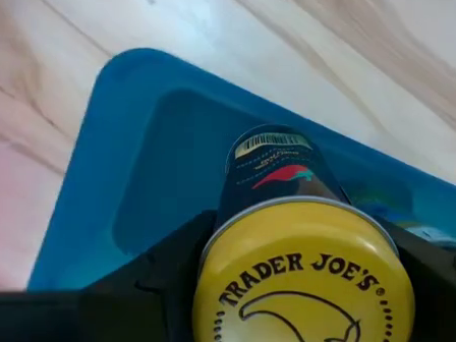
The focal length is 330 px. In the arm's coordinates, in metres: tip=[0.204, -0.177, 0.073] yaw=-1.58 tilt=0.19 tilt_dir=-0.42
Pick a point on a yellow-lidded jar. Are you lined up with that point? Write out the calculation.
Yellow-lidded jar: at (301, 276)
Going straight down, the gripper lands at: (291, 227)
Gap right in the image: about -0.005 m (measured in the arm's xy plane; from this camera angle, the point appears right of the landing spot)
Gap up in the image: about 0.005 m (measured in the arm's xy plane; from this camera angle, the point appears below the landing spot)
Image right, in the arm's axes = (cos(yaw), sin(yaw)) = (cos(-1.58), sin(-1.58)) = (-0.009, -1.000)
Image up, in the arm's axes = (-sin(yaw), cos(yaw)) = (1.000, -0.009)
Move = gap right * image right + gap up * image up = -0.005 * (-0.009, -1.000) + 0.005 * (1.000, -0.009) = (0.005, 0.005) m
New position = tip + move = (0.204, -0.177) + (0.005, 0.005) = (0.209, -0.172) m
Length of the move = sqrt(0.005^2 + 0.005^2) = 0.007 m
Lined up (within 0.02 m)? 0.007 < 0.02, so yes
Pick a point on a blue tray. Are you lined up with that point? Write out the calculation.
Blue tray: at (126, 138)
Going straight down, the gripper lands at: (291, 227)
Gap right in the image: about -0.078 m
Gap up in the image: about 0.021 m
Image right, in the arm's axes = (cos(yaw), sin(yaw)) = (cos(-1.58), sin(-1.58)) = (-0.009, -1.000)
Image up, in the arm's axes = (-sin(yaw), cos(yaw)) = (1.000, -0.009)
Move = gap right * image right + gap up * image up = -0.078 * (-0.009, -1.000) + 0.021 * (1.000, -0.009) = (0.022, 0.078) m
New position = tip + move = (0.204, -0.177) + (0.022, 0.078) = (0.226, -0.099) m
Length of the move = sqrt(0.022^2 + 0.078^2) = 0.081 m
Lined up (within 0.02 m)? 0.081 >= 0.02, so no
